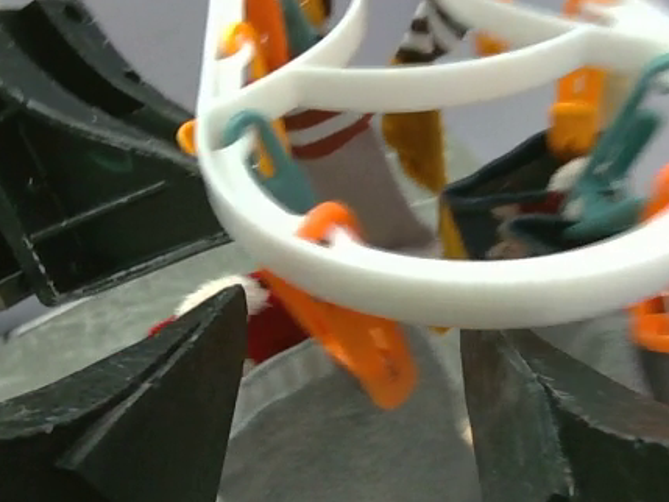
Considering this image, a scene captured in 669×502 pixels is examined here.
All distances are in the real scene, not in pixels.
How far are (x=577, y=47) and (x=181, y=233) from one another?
130 mm

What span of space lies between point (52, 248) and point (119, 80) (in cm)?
6.4

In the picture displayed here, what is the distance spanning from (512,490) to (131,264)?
153 mm

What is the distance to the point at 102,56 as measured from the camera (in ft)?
0.738

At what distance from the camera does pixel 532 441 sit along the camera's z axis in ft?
0.262

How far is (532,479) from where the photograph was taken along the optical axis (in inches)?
3.11

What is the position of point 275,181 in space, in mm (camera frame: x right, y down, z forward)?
(-14, -16, 143)

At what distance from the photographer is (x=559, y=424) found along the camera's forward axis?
2.80 inches

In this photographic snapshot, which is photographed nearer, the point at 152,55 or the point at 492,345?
the point at 492,345

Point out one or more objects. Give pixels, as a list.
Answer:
- ring (485,298)

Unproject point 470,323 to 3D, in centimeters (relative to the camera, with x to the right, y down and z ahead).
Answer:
(2.4, 1.3, 10.8)

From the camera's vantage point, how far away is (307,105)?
152 millimetres

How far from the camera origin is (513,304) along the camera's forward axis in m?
0.103

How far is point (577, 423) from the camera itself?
0.221 ft

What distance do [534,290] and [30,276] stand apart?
17.0 centimetres

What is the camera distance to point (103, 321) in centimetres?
75.0

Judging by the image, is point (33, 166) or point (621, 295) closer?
point (621, 295)

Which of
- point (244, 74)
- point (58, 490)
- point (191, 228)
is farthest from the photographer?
point (191, 228)
